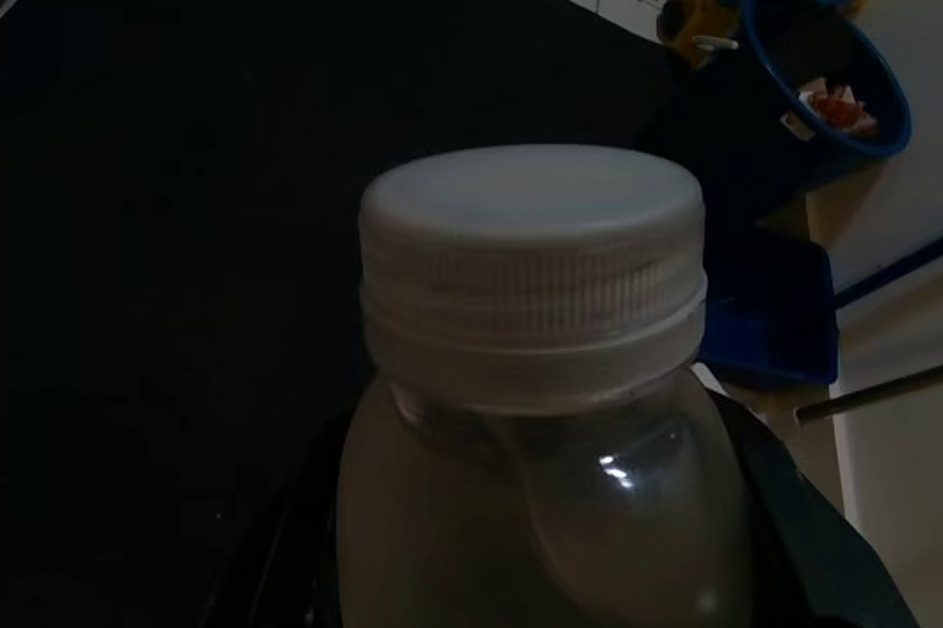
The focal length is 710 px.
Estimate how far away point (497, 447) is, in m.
0.063
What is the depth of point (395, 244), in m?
0.064
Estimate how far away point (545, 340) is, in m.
0.061
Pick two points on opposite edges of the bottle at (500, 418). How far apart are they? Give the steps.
True size ≈ 3.8 cm
Edges: (354, 418), (717, 418)
Apparent size = 717 - 354 = 363 px
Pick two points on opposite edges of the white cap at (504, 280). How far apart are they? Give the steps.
True size ≈ 3.3 cm
Edges: (363, 284), (703, 275)
Apparent size = √((703 - 363)² + (284 - 275)²) = 340 px
